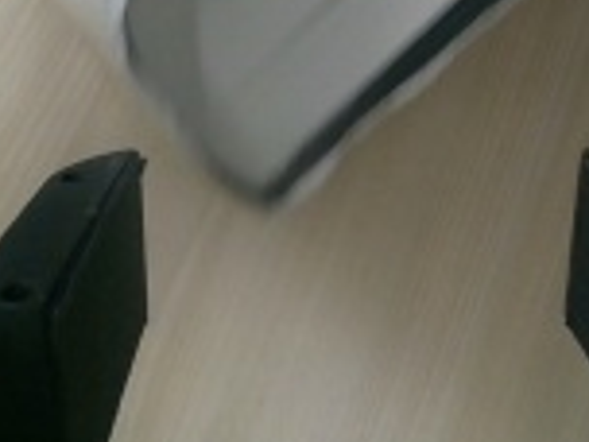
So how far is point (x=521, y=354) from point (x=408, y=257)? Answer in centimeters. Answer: Roughly 4.1 cm.
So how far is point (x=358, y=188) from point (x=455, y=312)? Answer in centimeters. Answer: Roughly 4.8 cm.
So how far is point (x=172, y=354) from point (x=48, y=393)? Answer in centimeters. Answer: Roughly 18.5 cm.
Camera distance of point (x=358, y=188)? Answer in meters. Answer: Maybe 0.257 m.
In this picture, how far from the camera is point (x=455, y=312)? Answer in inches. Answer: 9.3 in from the camera.
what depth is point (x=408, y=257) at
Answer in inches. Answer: Estimated at 9.7 in.
